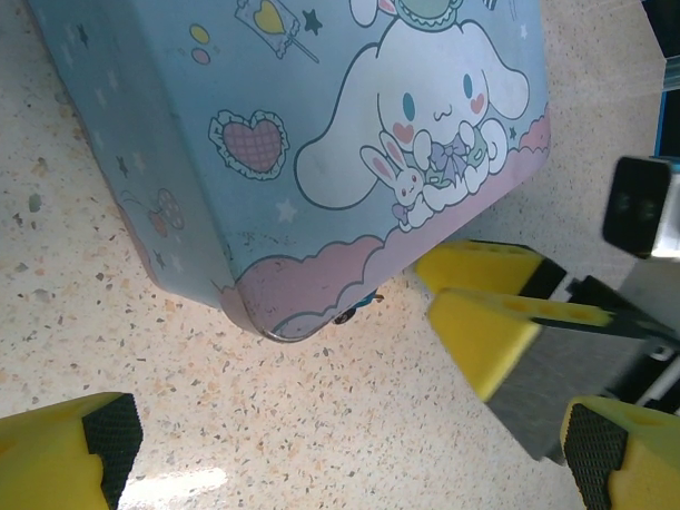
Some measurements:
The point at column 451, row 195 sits 5.9 in from the camera.
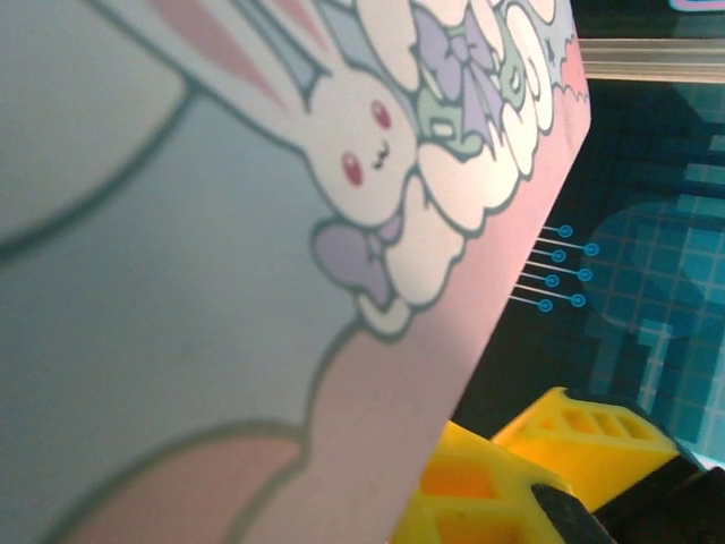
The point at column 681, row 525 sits 5.9 in from the camera.
